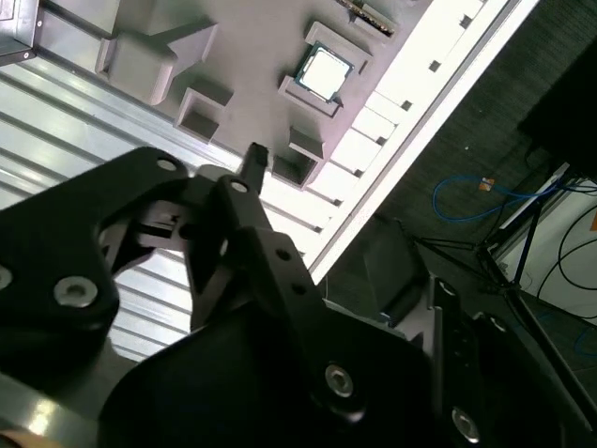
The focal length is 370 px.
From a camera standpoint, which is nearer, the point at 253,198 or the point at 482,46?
the point at 253,198

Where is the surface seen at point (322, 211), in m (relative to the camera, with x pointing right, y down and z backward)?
(0.026, -0.013, -0.410)

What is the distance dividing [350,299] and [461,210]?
0.60m

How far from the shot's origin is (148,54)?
0.19 meters

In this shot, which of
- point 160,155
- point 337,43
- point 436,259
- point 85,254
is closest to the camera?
point 85,254

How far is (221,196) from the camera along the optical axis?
10.8 centimetres

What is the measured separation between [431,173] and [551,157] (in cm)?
40.1

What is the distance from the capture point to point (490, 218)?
54.83 inches

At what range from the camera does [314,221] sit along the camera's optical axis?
416 mm

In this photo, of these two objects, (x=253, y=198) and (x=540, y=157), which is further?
(x=540, y=157)

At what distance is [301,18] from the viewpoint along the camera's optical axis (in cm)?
30.0

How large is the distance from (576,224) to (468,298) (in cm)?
50.1

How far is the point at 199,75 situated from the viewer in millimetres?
327

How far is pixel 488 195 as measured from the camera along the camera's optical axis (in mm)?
1343

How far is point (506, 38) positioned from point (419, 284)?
29.2 cm

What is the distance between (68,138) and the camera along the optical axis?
368 millimetres

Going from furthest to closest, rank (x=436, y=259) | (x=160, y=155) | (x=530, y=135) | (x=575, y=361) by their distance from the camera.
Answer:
(x=575, y=361) → (x=436, y=259) → (x=530, y=135) → (x=160, y=155)

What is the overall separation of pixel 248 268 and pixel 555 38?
1.34 m

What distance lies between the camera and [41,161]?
0.38m

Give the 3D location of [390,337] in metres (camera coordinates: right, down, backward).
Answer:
(0.022, 0.027, -0.087)

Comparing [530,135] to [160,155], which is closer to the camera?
[160,155]

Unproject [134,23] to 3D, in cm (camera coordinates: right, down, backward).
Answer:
(-13.7, -16.7, -30.7)

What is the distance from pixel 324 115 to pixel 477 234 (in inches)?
50.89
